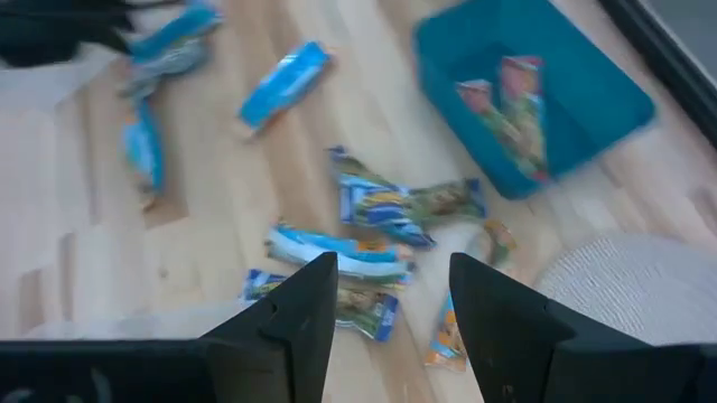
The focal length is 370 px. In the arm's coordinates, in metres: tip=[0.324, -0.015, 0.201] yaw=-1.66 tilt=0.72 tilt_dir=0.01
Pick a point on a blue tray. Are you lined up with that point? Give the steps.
Blue tray: pixel (486, 29)
Where the gripper would land if lowered straight down: (394, 314)
Error right in the picture ≈ 0.103 m
Error up in the picture ≈ 0.280 m
Picture right, in the arm's axes = (cos(yaw), sin(yaw)) = (cos(-1.66), sin(-1.66)) = (-0.089, -0.996)
Picture up, in the arm's axes = (-sin(yaw), cos(yaw)) = (0.996, -0.089)
Move = error right × picture right + error up × picture up = 0.103 × (-0.089, -0.996) + 0.280 × (0.996, -0.089) = (0.270, -0.128) m
New position = tip + move = (0.324, -0.015) + (0.270, -0.128) = (0.594, -0.143) m
Distance to move = √(0.270² + (-0.128)²) = 0.299 m
Lined up (within 0.02 m)? 0.299 ≥ 0.02, so no
